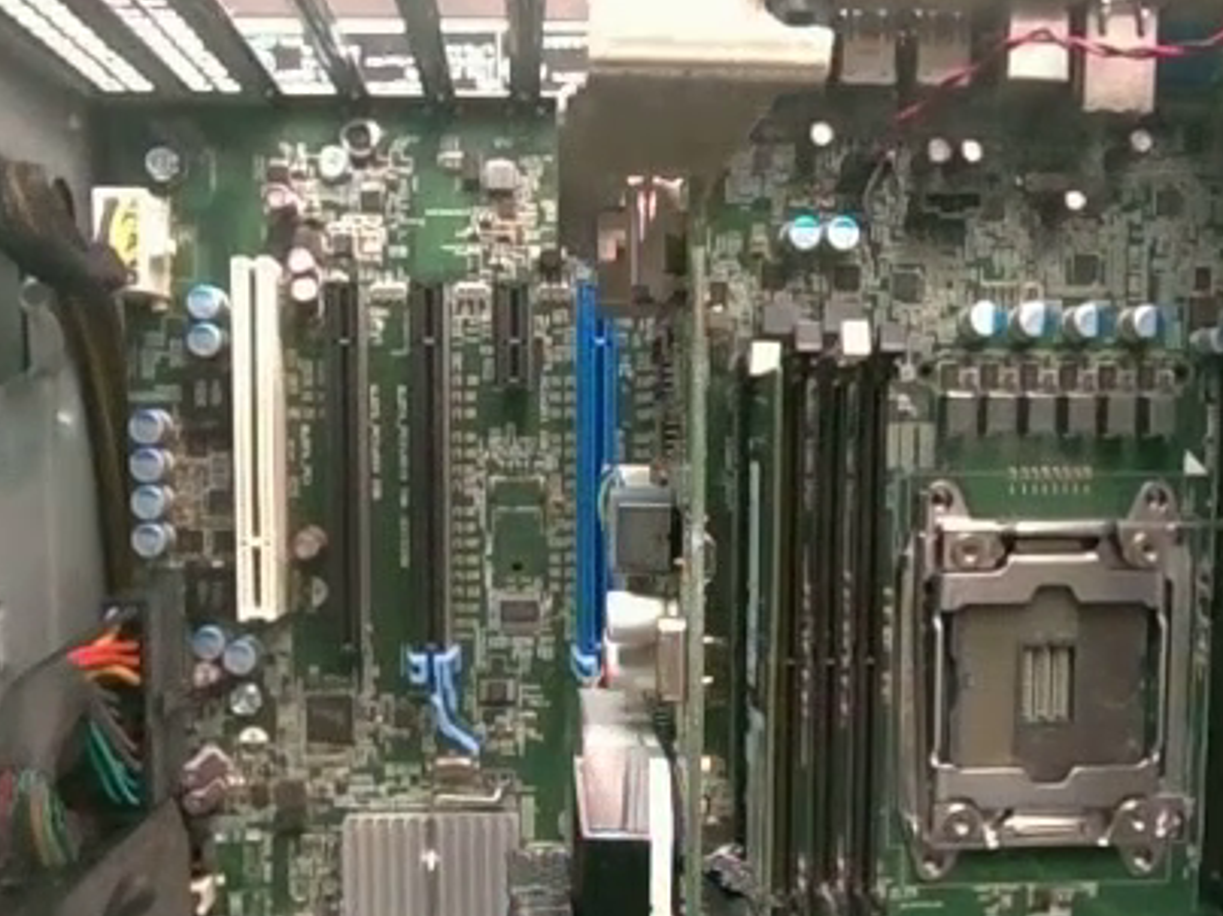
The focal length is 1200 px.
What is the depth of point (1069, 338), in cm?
29.9
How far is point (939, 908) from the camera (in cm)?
31.0
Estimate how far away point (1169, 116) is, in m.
0.30
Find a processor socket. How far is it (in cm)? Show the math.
Location: (1045, 650)
Edges: (1046, 523), (1046, 847)
Span in pixels = 847 − 523 = 324 px
Actual span ≈ 8.4 cm
Distance = focal length × actual span ÷ span in pixels = 1200 × 8.4 ÷ 324 = 31.1 cm
